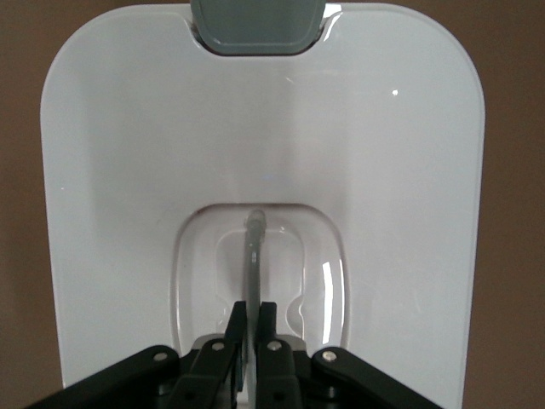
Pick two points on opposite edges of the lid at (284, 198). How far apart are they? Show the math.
True size ~ 23.7 cm
Edges: (45, 184), (479, 210)
Size in pixels = sqrt((479 - 45)**2 + (210 - 184)**2) = 435 px
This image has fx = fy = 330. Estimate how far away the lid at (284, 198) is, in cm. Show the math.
Distance from the camera = focal length * true size / size in pixels = 330 * 23.7 / 435 = 18.0 cm
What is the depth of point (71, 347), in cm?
19.0
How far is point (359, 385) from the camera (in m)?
0.10
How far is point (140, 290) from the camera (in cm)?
18.5
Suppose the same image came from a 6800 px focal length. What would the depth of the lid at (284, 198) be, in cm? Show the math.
Distance from the camera = focal length * true size / size in pixels = 6800 * 23.7 / 435 = 370.5 cm
